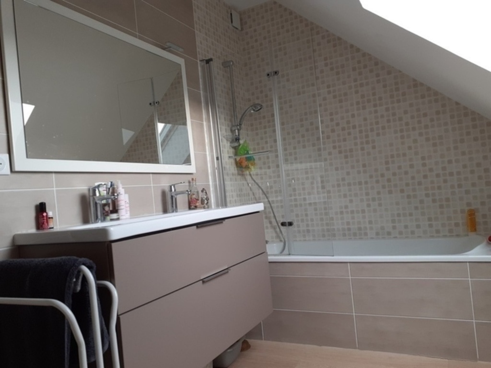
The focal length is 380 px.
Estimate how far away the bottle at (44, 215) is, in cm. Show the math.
Endpoints: (43, 201), (43, 230)
Real size ≈ 10.9 cm
Size in pixels = 230 - 201 = 29 px
Depth = focal length * real size / size in pixels = 380 * 10.9 / 29 = 142.8 cm
